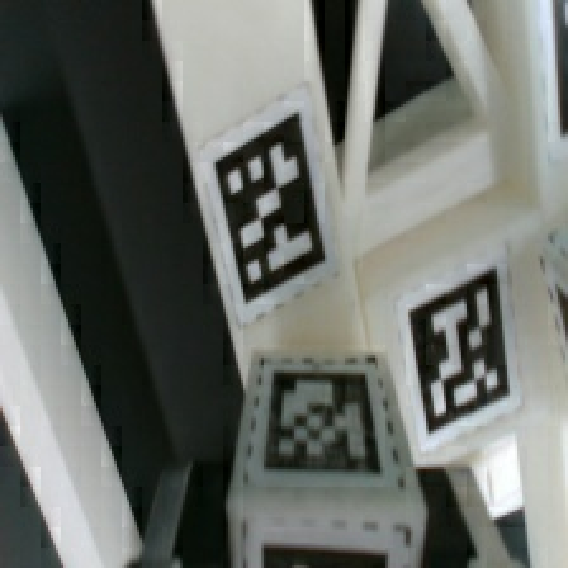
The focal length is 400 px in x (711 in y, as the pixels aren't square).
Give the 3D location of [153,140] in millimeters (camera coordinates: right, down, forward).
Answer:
(-66, -38, 197)

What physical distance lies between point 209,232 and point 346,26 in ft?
0.362

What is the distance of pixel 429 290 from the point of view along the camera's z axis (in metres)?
0.093

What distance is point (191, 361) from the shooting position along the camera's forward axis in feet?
0.727

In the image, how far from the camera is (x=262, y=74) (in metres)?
0.084

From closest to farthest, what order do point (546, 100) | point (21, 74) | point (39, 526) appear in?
point (546, 100)
point (21, 74)
point (39, 526)

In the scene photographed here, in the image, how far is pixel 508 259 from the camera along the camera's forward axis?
3.57 inches

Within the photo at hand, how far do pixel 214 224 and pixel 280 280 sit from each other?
0.66 inches

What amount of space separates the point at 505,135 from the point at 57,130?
197mm

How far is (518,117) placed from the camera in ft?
0.293

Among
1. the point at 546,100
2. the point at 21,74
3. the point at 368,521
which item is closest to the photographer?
the point at 368,521

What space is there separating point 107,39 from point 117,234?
0.055 metres

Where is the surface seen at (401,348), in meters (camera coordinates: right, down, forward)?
(0.027, 0.009, 0.096)

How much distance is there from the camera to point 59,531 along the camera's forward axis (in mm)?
213

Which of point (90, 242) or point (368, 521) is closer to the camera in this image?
point (368, 521)

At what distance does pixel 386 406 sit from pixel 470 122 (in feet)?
0.162

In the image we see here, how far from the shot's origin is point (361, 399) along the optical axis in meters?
0.074

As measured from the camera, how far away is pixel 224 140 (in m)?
0.088

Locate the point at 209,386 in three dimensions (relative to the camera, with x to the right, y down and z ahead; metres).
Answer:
(-0.044, 0.034, 0.225)

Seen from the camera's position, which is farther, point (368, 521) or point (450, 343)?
point (450, 343)

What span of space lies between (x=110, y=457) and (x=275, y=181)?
196 mm

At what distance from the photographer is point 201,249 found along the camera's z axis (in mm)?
208

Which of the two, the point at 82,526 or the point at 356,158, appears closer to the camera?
the point at 356,158
